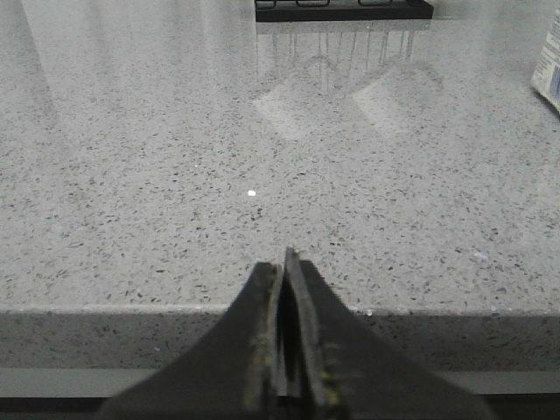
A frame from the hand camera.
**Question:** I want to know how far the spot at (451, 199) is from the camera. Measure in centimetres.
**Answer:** 22.4 centimetres

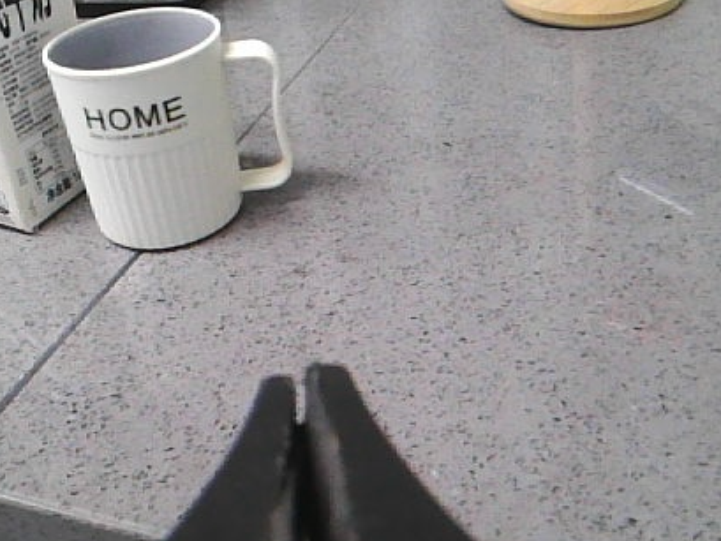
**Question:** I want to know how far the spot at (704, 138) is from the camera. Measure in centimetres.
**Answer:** 46.4 centimetres

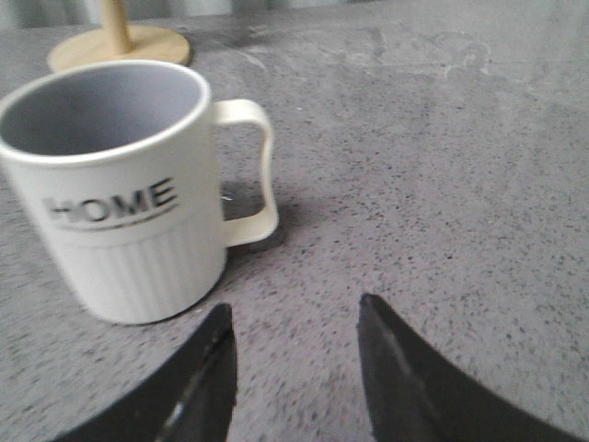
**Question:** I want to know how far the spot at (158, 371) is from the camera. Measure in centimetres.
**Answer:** 8.3 centimetres

